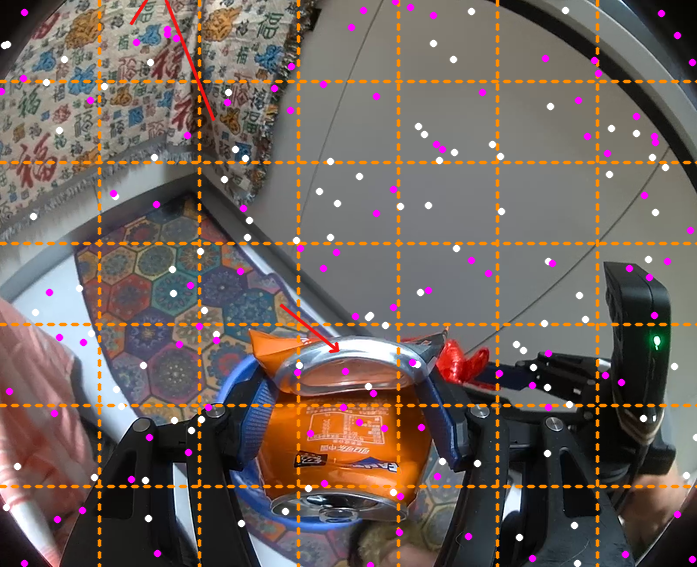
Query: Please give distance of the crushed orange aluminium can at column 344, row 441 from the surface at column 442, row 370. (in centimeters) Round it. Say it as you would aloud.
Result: Twelve centimetres
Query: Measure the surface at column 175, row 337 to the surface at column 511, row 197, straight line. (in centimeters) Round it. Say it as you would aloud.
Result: Sixty-six centimetres
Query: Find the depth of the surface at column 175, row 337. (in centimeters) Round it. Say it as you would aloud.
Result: Fifty centimetres
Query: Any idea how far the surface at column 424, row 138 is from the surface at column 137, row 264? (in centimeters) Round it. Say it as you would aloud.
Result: Seventy-two centimetres
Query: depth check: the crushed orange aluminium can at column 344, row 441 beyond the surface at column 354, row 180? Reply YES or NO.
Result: NO
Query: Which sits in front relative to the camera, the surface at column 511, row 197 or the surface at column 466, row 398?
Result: The surface at column 466, row 398
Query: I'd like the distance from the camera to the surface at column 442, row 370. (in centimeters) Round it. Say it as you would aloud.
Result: Eighteen centimetres
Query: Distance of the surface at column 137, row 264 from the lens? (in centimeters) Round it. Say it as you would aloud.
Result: Fifty-six centimetres
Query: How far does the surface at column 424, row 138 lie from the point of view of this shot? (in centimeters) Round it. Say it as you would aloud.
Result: Thirty-one centimetres
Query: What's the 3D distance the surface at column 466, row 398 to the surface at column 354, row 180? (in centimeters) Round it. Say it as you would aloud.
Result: Thirty-nine centimetres
